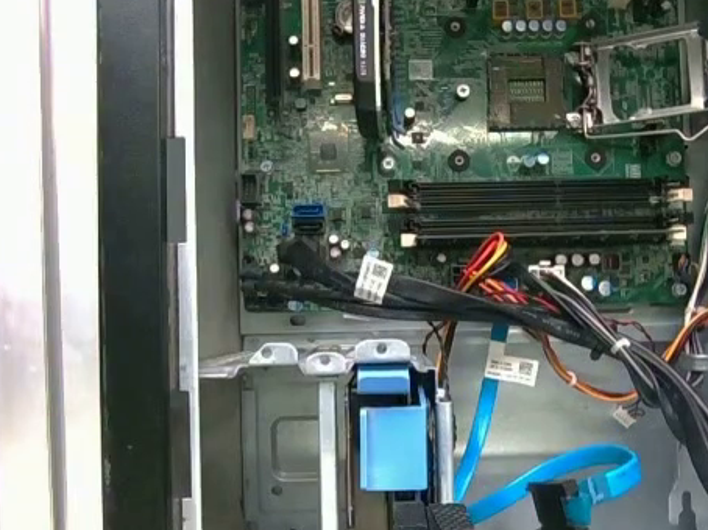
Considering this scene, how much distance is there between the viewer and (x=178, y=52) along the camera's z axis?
19.4cm

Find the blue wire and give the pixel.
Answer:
(613, 455)

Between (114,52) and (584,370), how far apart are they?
278 mm

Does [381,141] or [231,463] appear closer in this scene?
[231,463]

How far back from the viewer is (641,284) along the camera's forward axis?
1.080 ft

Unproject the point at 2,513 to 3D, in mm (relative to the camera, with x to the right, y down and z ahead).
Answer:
(-202, 143, 357)

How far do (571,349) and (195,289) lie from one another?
23.1cm

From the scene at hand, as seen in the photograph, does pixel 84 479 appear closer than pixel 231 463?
No

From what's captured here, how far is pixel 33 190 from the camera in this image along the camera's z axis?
0.370 metres

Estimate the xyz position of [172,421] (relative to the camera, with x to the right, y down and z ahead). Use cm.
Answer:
(-5.3, 4.6, 18.3)

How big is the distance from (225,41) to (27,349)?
0.208 metres

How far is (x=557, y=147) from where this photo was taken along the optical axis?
1.105 ft

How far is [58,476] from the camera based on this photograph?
0.357 metres

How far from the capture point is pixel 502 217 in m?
0.325

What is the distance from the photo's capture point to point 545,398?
343mm

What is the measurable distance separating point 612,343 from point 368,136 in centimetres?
15.3

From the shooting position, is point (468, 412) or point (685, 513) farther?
point (468, 412)

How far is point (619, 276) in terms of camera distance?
32.9 cm

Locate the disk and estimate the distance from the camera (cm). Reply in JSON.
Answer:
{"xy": [392, 449], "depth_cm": 19.2}
